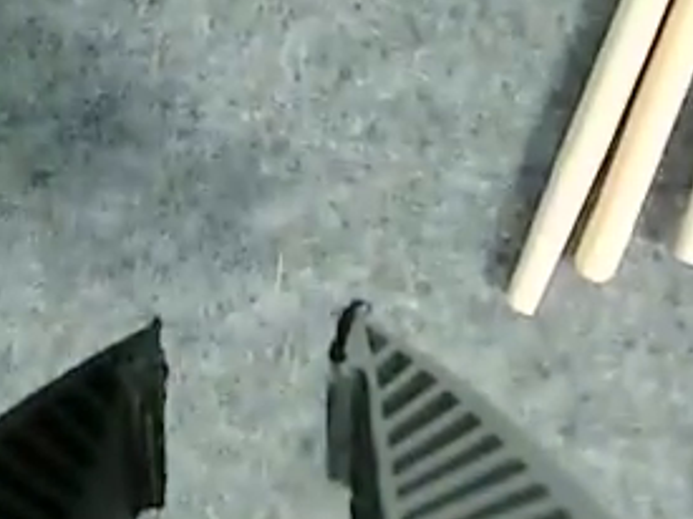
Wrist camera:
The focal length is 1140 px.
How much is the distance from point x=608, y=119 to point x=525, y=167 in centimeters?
1.2 centimeters
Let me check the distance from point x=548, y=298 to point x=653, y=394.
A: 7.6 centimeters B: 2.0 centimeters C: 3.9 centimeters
B
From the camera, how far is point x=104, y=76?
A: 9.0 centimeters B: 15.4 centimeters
B
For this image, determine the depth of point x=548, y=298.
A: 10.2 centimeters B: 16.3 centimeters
B
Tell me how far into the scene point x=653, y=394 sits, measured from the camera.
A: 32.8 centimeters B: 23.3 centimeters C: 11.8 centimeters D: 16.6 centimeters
D
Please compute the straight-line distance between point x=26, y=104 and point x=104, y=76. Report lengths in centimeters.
1.2 centimeters
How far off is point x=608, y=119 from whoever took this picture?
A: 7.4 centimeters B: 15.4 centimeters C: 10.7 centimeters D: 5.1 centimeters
B
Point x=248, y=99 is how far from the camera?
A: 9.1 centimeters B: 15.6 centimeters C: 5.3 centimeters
B
